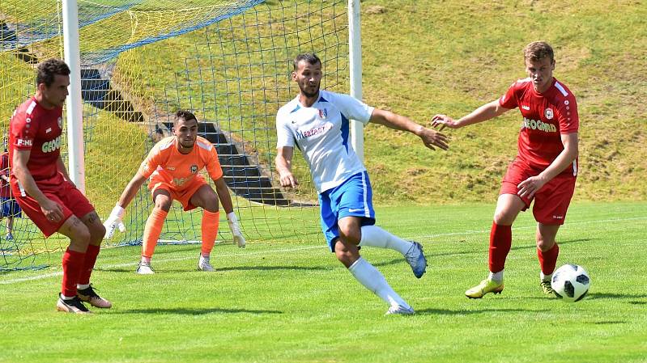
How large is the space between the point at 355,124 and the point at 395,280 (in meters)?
8.61

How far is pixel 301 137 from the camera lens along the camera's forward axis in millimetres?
16719

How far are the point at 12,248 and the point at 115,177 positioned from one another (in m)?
5.28

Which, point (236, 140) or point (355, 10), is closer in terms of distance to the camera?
point (355, 10)

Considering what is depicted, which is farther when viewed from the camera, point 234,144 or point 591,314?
point 234,144

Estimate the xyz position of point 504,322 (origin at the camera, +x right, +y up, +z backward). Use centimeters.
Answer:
(130, -101, -1521)

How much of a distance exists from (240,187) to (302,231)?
38.0ft

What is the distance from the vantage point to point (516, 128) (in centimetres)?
7075

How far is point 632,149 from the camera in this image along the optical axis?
67627 mm

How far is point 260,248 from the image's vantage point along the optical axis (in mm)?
29843

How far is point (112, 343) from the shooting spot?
13.9 meters

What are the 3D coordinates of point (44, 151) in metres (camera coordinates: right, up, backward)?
(-2.22, 0.24, -16.87)

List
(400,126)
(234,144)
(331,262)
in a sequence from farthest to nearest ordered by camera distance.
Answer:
(234,144) > (331,262) > (400,126)

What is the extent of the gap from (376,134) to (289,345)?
5589 cm

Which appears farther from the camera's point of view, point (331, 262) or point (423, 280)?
point (331, 262)

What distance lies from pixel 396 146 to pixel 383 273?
44.9 m

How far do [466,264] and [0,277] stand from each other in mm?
5179

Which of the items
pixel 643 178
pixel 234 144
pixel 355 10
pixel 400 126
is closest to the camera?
pixel 400 126

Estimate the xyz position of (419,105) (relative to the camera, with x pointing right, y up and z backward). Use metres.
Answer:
(3.36, 2.65, -73.81)

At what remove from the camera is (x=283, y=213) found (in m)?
45.9

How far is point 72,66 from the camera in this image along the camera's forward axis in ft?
85.9

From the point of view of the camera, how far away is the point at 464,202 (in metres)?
59.4

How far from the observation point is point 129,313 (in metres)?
17.0
